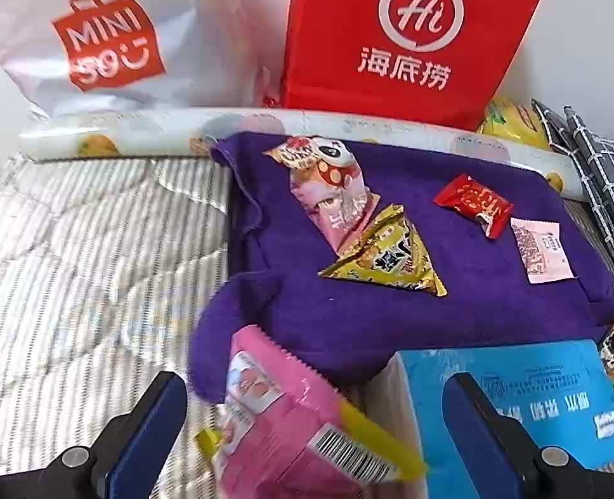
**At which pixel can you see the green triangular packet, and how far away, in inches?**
This photo doesn't show any green triangular packet.

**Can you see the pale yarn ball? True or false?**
False.

**Can the camera see the yellow triangular packet right now? True or false?**
True.

**Give a pixel on the red paper bag, and its distance along the optical axis in inches.**
411,5, 12 in

